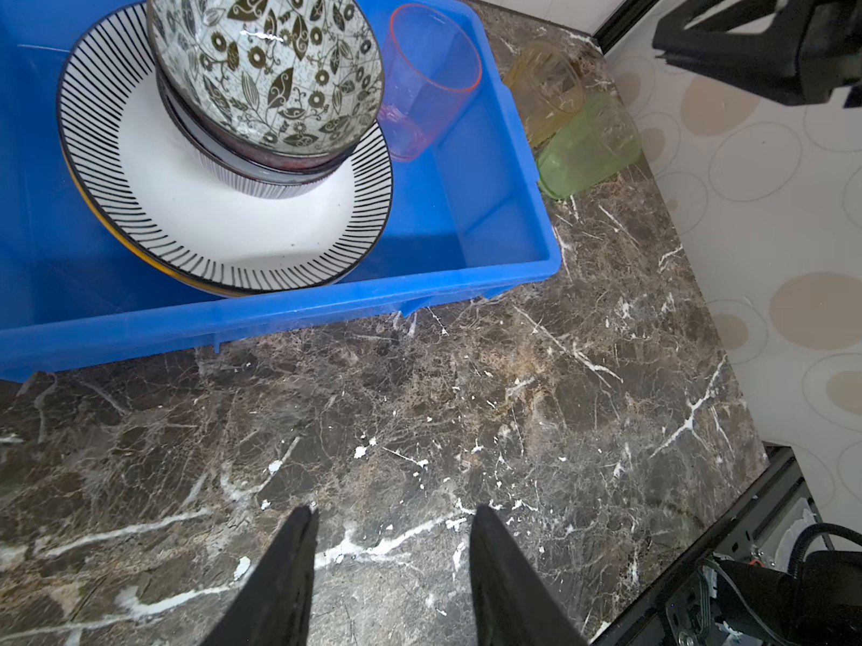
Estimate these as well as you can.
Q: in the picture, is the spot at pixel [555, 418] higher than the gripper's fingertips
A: Yes.
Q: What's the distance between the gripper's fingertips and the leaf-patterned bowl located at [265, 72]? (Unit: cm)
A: Approx. 25.8 cm.
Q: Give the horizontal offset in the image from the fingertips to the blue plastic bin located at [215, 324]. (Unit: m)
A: Left 0.081 m.
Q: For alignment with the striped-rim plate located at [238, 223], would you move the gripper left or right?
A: Left.
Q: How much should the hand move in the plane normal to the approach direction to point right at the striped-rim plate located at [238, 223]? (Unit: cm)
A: Left 10.4 cm and up 3.3 cm.
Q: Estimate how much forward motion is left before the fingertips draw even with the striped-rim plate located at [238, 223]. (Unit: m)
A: Approx. 0.195 m.
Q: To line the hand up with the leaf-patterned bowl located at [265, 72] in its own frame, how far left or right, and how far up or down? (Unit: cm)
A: Left 7.8 cm and up 11.8 cm.
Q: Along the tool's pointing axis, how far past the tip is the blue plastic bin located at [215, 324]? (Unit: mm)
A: Approx. 92 mm.
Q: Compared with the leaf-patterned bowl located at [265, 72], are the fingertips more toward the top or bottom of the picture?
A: Bottom.
